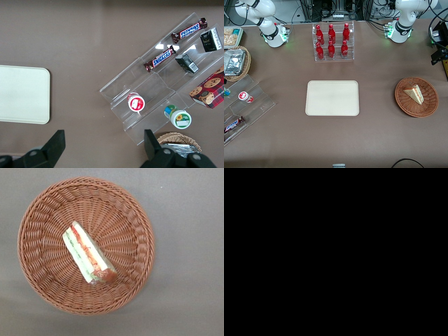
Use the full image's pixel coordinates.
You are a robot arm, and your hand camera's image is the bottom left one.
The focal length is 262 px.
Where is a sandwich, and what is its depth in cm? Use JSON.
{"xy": [88, 253], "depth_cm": 51.6}
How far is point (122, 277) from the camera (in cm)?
60.7
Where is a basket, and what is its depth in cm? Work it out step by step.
Pixel: (40, 246)
Endpoints: (17, 245), (154, 245)
Size in the image = 154 - 17 = 137 px
Actual size ≈ 29.2 cm
Depth = focal length * actual size / size in the image = 262 * 29.2 / 137 = 55.8 cm
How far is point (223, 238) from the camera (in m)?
0.60
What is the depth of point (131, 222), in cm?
58.0
